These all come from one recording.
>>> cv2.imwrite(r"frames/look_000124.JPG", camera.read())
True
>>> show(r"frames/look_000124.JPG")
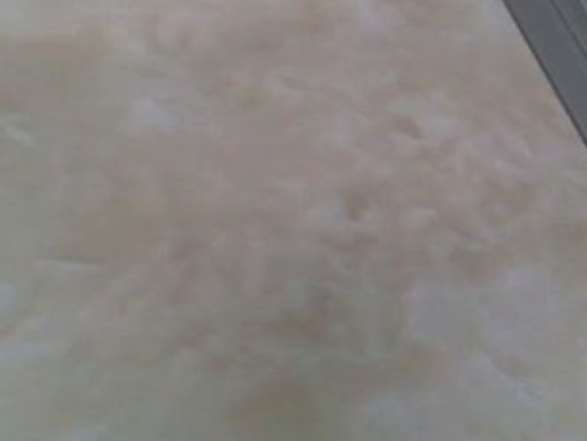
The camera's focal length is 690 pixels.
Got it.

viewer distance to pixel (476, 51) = 33.0 centimeters
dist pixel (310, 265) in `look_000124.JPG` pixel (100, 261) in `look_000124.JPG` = 7.6 centimeters
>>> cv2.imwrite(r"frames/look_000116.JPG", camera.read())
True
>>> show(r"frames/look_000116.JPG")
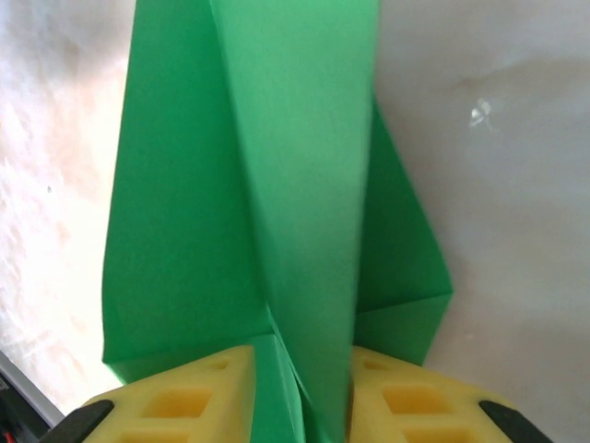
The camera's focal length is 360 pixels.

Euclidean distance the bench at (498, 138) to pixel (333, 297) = 4.5 centimeters
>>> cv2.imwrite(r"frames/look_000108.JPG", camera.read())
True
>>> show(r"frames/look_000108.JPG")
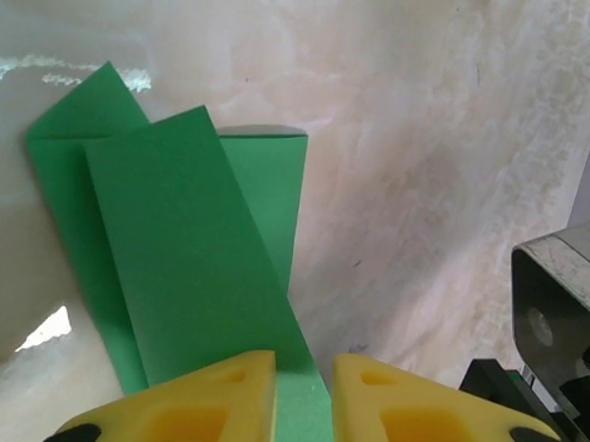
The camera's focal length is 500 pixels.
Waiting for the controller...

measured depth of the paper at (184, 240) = 8.9 centimeters
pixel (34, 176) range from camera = 8.2 centimeters
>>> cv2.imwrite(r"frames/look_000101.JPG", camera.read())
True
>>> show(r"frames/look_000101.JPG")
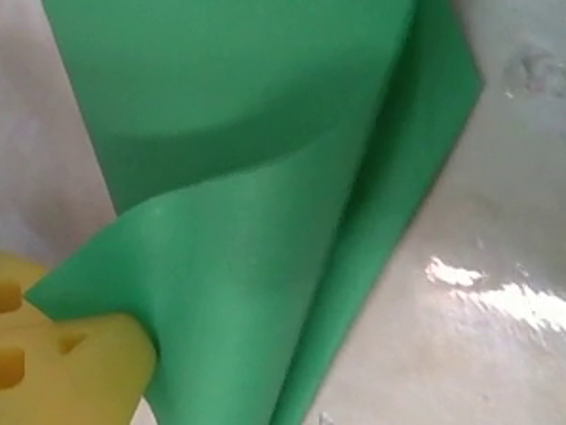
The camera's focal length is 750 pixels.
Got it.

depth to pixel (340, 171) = 11.4 centimeters
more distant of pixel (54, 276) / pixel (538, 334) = pixel (54, 276)
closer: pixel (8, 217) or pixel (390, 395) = pixel (390, 395)
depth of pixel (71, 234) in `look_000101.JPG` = 18.7 centimeters
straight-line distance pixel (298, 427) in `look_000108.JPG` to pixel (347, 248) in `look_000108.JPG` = 8.3 centimeters
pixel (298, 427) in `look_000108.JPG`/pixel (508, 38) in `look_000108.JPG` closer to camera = pixel (298, 427) in `look_000108.JPG`
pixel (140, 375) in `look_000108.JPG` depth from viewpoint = 11.3 centimeters
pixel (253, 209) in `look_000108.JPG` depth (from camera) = 12.5 centimeters
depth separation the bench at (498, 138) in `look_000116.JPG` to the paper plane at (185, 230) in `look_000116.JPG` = 3.5 centimeters
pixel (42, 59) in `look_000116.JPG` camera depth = 14.7 centimeters
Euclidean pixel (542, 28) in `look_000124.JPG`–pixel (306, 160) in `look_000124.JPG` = 16.5 centimeters
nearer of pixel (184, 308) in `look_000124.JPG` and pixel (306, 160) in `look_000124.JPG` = pixel (184, 308) in `look_000124.JPG`
